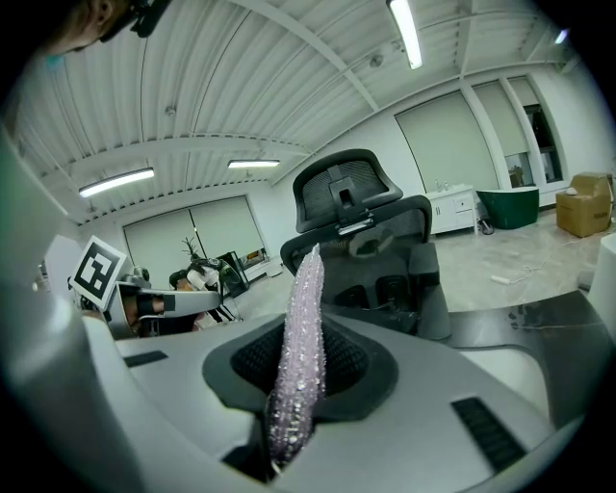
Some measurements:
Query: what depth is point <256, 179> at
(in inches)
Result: 168.1 in
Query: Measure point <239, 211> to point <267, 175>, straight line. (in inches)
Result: 56.5 in
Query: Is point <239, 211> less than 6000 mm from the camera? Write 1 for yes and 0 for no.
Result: 1
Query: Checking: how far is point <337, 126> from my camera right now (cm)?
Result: 269.5 cm
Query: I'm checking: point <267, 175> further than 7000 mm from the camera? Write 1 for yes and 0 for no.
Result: 0
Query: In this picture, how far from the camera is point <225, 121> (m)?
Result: 1.608 m
